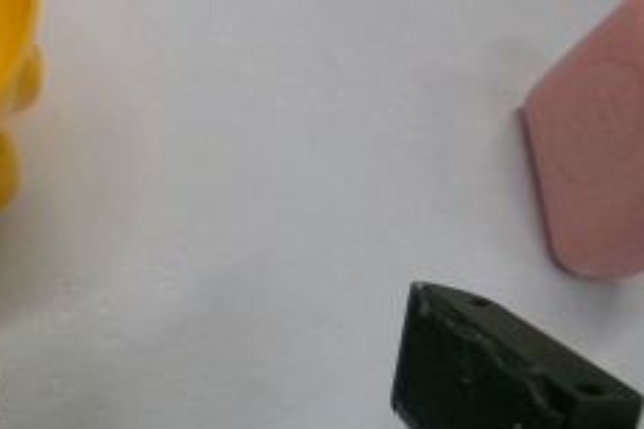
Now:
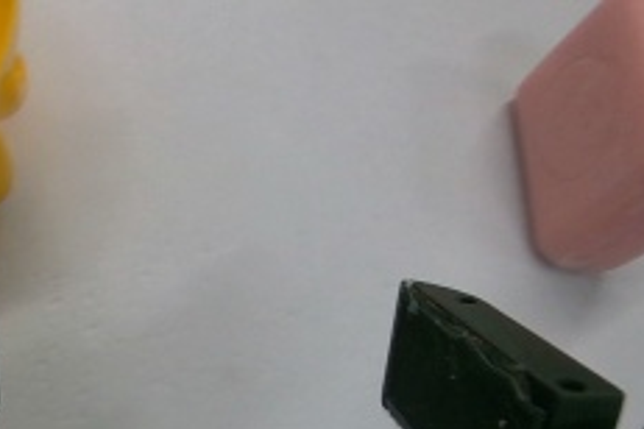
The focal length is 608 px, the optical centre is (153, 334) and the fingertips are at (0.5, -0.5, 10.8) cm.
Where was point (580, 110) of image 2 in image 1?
[599, 115]
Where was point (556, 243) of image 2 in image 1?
[574, 251]
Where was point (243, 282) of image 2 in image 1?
[261, 290]
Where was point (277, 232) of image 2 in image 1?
[293, 238]
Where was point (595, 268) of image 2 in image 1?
[615, 276]
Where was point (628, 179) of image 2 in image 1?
out of view
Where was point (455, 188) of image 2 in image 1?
[470, 194]
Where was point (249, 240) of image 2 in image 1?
[265, 246]
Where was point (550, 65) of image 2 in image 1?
[564, 70]
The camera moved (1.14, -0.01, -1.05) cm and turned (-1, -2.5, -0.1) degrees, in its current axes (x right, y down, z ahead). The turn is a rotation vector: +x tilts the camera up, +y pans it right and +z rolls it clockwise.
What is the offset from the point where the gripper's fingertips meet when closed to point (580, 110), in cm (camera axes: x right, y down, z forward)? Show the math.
Match in image 1: (599, 115)
Lens distortion: small
Without the rotation = (599, 115) rotated by (1, 2.5, 0.1) degrees = (645, 96)
Shift in x = 645 − 580 = 65 px
Pixels from centre = 645 − 153 = 492 px
Depth = (focal length × move right − pixels from centre × move ahead) / shift = (608 × 1.14 − 492 × (-1.05)) / 65 = (693.12 − (-516.6)) / 65 = 1209.72 / 65 = 18.6 cm
Right of the camera ≈ 13.2 cm
Down from the camera ≈ -7.0 cm
Offset = (right, down, depth) − fingertips = (13.2, -7.0, 18.6) − (0.5, -0.5, 10.8) = (12.7, -6.5, 7.8) cm
Between the fingers? no
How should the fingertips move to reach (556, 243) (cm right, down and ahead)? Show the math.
Match in image 1: (574, 251)
Lens distortion: small
Without the rotation = (574, 251) rotated by (1, 2.5, 0.1) degrees = (616, 238)
Shift in x = 616 − 556 = 60 px
Pixels from centre = 616 − 153 = 463 px
Depth = (focal length × move right − pixels from centre × move ahead) / shift = (608 × 1.14 − 463 × (-1.05)) / 60 = (693.12 − (-486.15)) / 60 = 1179.27 / 60 = 19.7 cm
Right of the camera ≈ 13.2 cm
Down from the camera ≈ -3.0 cm
Offset = (right, down, depth) − fingertips = (13.2, -3.0, 19.7) − (0.5, -0.5, 10.8) = (12.7, -2.5, 8.9) cm
Between the fingers? no
